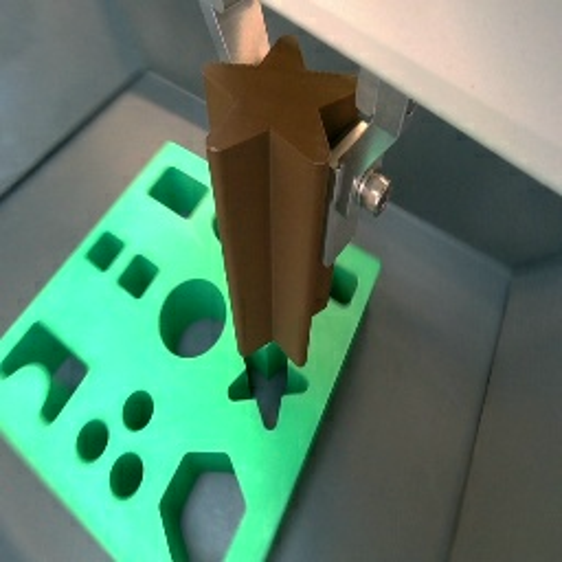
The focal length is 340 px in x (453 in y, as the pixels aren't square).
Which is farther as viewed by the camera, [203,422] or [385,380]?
[385,380]

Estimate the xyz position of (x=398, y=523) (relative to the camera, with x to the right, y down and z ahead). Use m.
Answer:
(0.091, 0.134, 0.250)

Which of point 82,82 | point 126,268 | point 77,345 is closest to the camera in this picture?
point 77,345

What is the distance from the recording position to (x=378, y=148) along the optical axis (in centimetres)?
10.5

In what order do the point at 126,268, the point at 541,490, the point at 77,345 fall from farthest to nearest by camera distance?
the point at 126,268
the point at 77,345
the point at 541,490

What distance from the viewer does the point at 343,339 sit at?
260 millimetres

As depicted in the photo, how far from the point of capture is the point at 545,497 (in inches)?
8.49

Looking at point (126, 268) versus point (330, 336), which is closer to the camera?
point (330, 336)

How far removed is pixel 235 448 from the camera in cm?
22.7

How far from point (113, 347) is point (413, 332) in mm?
257

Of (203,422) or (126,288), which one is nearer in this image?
(203,422)

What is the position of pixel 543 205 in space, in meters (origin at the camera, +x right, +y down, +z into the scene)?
(0.234, -0.049, 0.295)

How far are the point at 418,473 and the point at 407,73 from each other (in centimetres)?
25.6

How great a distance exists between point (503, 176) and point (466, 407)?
0.16 metres

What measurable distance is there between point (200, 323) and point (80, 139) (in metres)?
0.27

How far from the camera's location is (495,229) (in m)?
0.33

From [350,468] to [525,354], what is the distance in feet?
0.53

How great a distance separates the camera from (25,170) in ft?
1.33

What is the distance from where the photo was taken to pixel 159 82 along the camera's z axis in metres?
0.48

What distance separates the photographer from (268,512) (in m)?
0.21

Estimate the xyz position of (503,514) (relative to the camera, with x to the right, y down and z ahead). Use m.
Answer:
(0.153, 0.118, 0.227)

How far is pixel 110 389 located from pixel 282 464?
128 millimetres

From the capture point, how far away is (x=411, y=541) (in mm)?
246
